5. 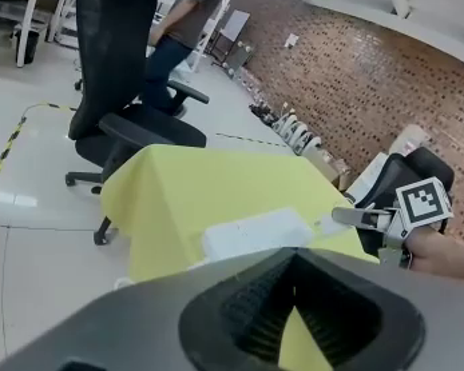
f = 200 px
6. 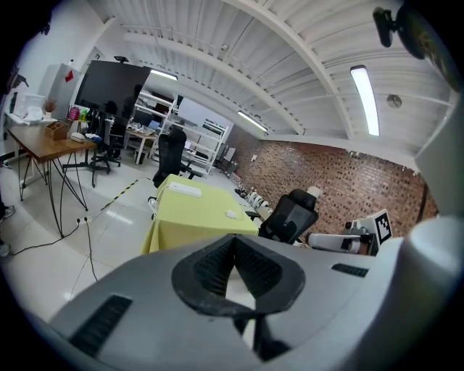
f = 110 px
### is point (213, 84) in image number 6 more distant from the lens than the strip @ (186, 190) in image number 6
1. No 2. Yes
2. Yes

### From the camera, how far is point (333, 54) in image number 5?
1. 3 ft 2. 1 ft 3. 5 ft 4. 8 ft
4. 8 ft

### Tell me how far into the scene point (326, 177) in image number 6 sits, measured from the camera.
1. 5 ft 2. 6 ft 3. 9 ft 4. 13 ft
2. 6 ft

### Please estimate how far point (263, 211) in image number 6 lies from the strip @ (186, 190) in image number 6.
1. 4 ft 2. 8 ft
2. 8 ft

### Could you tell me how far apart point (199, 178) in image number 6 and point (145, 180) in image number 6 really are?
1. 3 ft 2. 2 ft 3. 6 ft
3. 6 ft

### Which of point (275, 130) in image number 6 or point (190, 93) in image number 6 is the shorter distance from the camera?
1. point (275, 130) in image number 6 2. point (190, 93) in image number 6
2. point (190, 93) in image number 6

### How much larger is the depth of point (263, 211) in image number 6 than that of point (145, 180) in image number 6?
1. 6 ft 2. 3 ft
2. 3 ft

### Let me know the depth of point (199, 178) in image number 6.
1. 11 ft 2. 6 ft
1. 11 ft

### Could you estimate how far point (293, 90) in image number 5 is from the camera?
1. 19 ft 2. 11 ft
2. 11 ft

